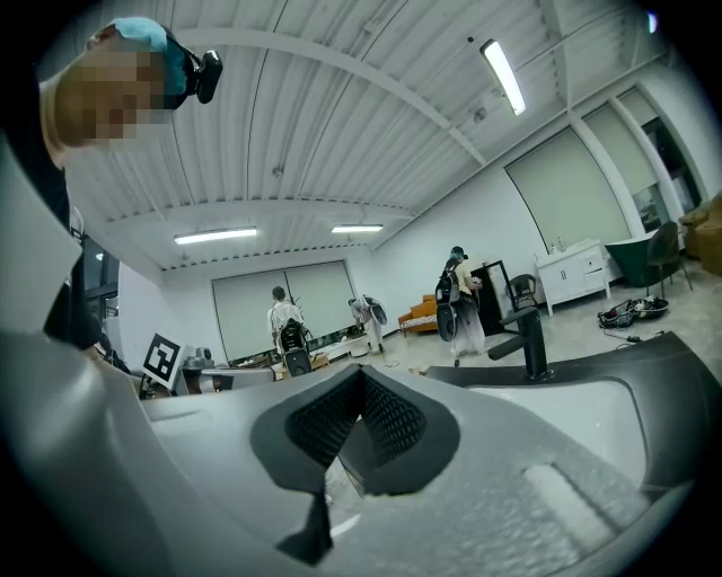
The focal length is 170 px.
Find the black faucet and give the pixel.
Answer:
[528, 335]

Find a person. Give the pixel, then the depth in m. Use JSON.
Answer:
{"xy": [464, 302], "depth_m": 1.871}

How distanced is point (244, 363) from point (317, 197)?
3.687 metres

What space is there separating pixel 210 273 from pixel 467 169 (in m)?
5.561

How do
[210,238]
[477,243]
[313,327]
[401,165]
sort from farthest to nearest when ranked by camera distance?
[313,327], [477,243], [401,165], [210,238]

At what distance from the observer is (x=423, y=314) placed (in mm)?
3863

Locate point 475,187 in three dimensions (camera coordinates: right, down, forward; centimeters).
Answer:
(213.0, -183.3, 259.1)

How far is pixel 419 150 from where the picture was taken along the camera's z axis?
1947 millimetres

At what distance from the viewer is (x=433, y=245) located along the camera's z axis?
11.877 feet

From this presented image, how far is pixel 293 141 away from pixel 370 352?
393.9 cm

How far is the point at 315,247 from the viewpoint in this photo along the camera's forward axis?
4237 millimetres

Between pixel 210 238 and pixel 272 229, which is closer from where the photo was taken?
pixel 210 238

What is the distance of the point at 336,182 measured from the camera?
2199 mm

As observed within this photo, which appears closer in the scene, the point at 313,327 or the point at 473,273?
the point at 473,273

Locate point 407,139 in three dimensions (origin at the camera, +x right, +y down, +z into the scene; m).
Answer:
(0.581, -1.847, 1.725)

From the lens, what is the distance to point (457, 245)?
3.174 metres

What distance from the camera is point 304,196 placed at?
2.293 m

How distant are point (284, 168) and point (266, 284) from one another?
9.301ft

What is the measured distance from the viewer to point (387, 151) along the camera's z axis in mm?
1874
